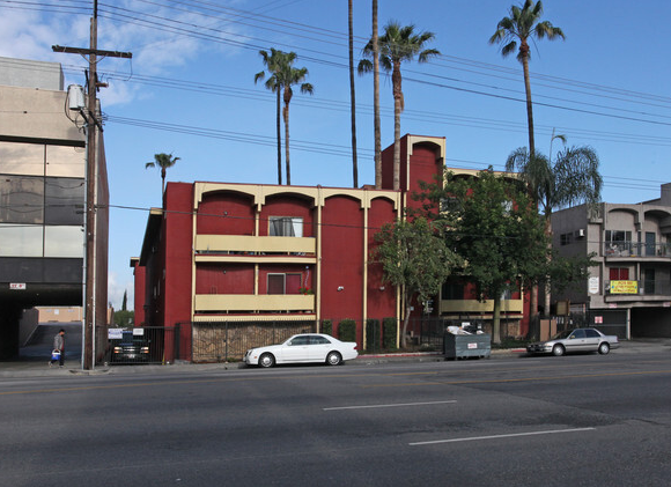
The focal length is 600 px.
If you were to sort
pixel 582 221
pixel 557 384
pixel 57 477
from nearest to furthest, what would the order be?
1. pixel 57 477
2. pixel 557 384
3. pixel 582 221

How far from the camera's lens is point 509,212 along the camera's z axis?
31.6m

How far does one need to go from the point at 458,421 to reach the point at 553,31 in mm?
33053

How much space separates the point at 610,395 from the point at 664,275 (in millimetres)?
34638

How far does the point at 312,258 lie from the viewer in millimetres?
31351

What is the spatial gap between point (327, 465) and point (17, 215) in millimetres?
21468

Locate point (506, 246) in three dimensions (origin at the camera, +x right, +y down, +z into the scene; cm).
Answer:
(891, 18, 3134)

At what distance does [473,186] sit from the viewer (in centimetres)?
3179

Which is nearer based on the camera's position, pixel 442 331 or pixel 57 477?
pixel 57 477

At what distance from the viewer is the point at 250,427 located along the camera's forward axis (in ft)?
31.8

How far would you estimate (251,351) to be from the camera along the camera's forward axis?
934 inches

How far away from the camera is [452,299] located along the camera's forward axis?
35.1 m

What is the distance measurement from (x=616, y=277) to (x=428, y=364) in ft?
82.6

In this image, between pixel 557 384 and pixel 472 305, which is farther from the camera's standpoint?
pixel 472 305

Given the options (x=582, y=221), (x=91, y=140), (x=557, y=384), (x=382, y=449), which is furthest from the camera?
(x=582, y=221)

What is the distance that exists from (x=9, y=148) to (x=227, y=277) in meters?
11.3

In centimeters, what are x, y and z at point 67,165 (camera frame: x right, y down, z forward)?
(-1099, -318, 2490)

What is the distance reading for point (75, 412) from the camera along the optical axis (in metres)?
11.2

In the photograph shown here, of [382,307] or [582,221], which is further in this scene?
[582,221]

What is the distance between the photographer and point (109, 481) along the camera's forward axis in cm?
677

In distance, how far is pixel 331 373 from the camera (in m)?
19.1

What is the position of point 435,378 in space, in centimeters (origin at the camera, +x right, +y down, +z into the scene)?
(276, 374, 1654)

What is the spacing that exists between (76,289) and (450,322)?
63.6ft
